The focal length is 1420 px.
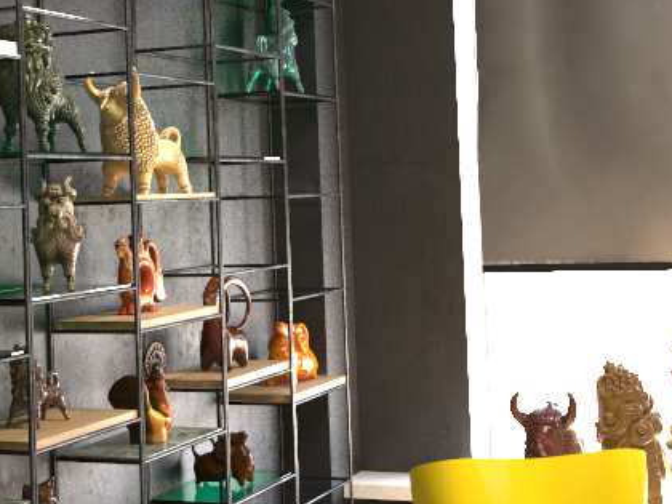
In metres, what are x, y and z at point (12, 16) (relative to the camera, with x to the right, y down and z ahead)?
(-0.84, -0.61, 3.61)

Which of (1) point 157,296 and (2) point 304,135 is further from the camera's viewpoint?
(2) point 304,135

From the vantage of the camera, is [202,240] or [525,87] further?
[525,87]

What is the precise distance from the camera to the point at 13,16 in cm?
362

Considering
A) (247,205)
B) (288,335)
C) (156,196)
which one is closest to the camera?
(156,196)

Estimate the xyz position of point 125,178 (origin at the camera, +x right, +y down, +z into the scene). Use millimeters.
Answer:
(-620, -217, 4151)

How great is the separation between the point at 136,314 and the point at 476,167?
2106 mm

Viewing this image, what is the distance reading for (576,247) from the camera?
16.7 feet

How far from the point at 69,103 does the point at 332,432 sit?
2.07m

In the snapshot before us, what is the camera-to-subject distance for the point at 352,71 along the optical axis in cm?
535

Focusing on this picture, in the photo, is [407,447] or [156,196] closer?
[156,196]

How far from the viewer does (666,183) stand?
492cm

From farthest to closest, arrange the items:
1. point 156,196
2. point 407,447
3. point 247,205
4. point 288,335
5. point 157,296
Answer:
point 407,447
point 247,205
point 288,335
point 157,296
point 156,196

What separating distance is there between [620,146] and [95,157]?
219 cm

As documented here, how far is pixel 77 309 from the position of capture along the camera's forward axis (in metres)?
3.90

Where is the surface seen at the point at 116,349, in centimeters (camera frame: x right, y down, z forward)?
(-63, 28, 409)

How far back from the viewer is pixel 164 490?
4.35 m

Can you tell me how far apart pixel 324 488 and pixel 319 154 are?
47.3 inches

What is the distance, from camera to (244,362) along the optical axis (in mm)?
4439

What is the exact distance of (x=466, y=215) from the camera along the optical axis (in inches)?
208

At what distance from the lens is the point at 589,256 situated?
16.6 ft

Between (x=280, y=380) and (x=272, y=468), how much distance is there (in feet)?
1.46

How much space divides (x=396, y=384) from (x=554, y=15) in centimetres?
149
